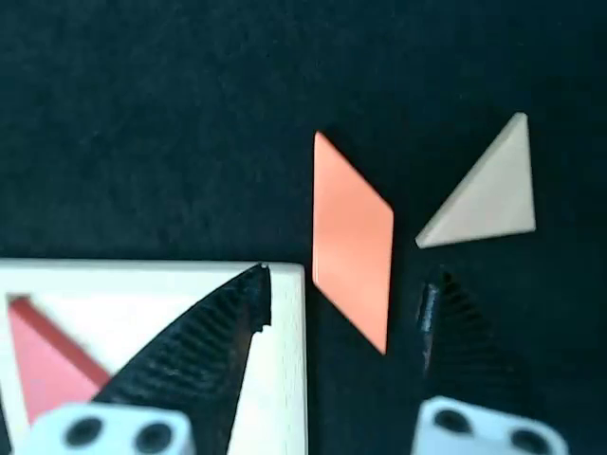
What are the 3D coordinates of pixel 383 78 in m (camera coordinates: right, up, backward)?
(0.022, 0.047, -0.134)

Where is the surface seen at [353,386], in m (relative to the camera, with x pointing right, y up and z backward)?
(0.015, -0.059, -0.161)

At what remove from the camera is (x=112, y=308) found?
16.1 cm

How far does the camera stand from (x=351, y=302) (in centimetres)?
14.5

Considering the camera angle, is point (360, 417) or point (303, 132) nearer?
point (303, 132)

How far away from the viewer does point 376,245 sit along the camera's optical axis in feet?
0.457

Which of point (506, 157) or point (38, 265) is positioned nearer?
point (506, 157)

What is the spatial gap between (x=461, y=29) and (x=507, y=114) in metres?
0.029

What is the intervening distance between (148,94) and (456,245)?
0.377 feet

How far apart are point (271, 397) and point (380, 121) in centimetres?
10.8

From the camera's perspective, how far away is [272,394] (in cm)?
16.2

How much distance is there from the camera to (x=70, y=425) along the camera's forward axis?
2.83 inches

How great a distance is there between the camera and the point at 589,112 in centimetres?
13.1

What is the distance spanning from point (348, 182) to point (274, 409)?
0.092 metres

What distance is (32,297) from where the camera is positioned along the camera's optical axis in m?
0.163

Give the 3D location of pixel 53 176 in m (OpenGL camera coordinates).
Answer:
(-0.092, 0.018, -0.153)

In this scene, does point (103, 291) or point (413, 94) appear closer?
point (413, 94)

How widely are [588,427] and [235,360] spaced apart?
0.454ft

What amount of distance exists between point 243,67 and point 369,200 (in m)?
0.059

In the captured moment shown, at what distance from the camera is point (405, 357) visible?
156 millimetres

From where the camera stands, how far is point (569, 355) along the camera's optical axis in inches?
5.90
